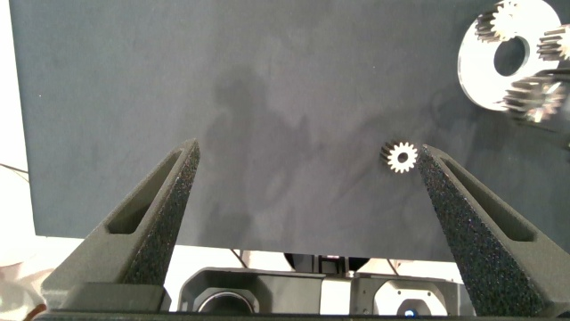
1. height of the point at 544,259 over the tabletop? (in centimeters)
32 centimeters
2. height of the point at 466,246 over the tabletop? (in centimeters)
30 centimeters
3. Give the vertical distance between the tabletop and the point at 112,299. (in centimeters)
32 centimeters
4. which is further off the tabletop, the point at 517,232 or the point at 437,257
The point at 517,232
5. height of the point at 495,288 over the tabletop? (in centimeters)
31 centimeters
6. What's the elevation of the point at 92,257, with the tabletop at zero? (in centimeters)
31 centimeters
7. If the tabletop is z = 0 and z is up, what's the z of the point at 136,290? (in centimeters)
32 centimeters
